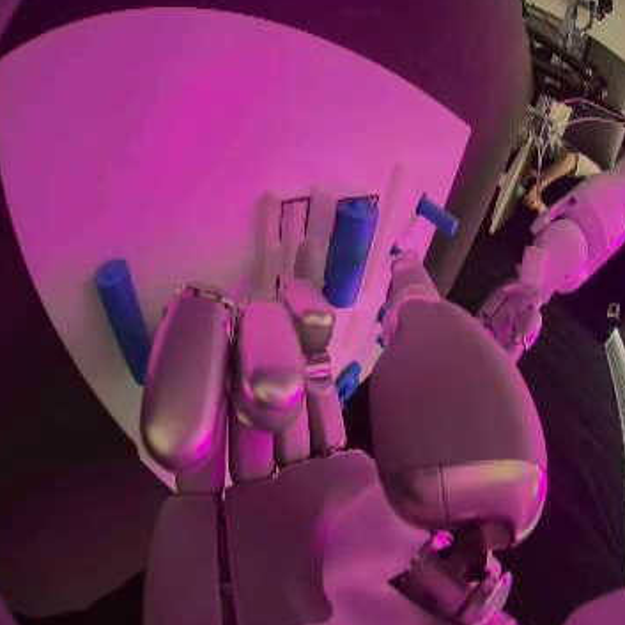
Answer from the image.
(1) Distance of the spot at <436, 193> from the lens? Roughly is fine.
Solution: roughly 247 millimetres
(2) Give me the depth of the spot at <402, 71>. Roughly is fine.
Solution: roughly 124 millimetres
(3) Which one is farther, camera-wise: the spot at <422, 222> or the spot at <353, 108>?
Solution: the spot at <422, 222>
(4) Determine whether the spot at <273, 222> is positioned farther from the camera than the spot at <231, 119>.
Solution: yes
